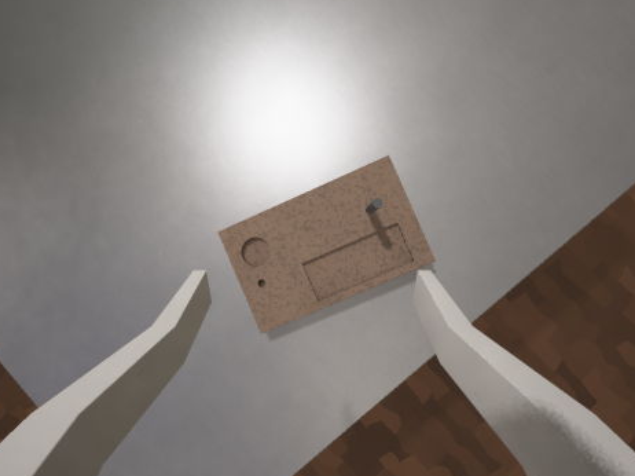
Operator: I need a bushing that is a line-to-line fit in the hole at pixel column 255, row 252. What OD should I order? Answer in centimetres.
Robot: 3.2 centimeters
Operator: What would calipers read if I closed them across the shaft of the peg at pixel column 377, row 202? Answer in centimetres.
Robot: 0.9 centimeters
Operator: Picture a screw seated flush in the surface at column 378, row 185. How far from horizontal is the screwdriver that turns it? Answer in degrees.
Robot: 90 deg
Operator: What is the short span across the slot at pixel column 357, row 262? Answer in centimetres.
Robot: 4.4 centimeters
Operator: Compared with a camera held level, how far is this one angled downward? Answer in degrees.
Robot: 87 deg
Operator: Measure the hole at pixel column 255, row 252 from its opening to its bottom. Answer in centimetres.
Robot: 0.8 centimeters
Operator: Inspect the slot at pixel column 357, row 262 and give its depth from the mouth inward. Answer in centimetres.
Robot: 0.6 centimeters
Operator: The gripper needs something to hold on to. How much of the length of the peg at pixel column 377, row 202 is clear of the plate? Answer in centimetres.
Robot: 6.7 centimeters
